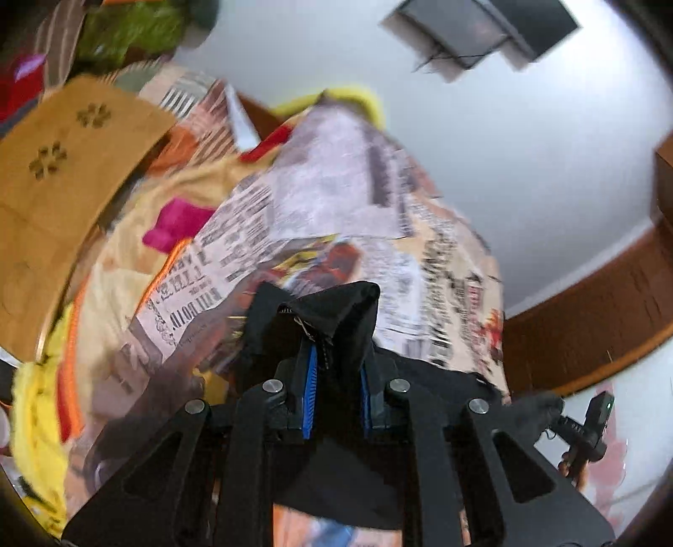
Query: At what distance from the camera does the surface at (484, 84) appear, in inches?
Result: 30.2 inches
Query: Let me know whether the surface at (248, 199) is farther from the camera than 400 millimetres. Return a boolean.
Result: false
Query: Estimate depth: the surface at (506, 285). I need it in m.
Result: 1.750 metres
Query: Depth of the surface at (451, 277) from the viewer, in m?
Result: 0.509 metres
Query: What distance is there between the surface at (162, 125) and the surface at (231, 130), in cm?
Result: 22.0 centimetres
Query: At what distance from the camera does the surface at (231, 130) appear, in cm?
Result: 54.0 centimetres
